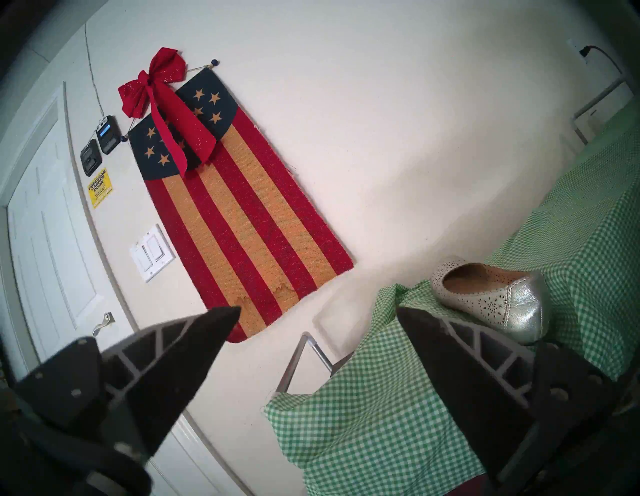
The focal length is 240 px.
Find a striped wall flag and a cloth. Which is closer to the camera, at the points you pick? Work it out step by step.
Striped wall flag: at (254, 245), depth ≈ 55.8 cm
Cloth: at (376, 431), depth ≈ 17.9 cm
Depths: 17.9 < 55.8
Closer: cloth
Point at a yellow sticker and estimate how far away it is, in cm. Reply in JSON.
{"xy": [98, 188], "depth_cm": 65.5}
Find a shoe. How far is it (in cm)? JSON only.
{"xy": [510, 300], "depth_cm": 21.1}
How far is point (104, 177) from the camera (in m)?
0.66
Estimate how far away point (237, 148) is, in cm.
58.8
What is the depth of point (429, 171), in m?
0.53
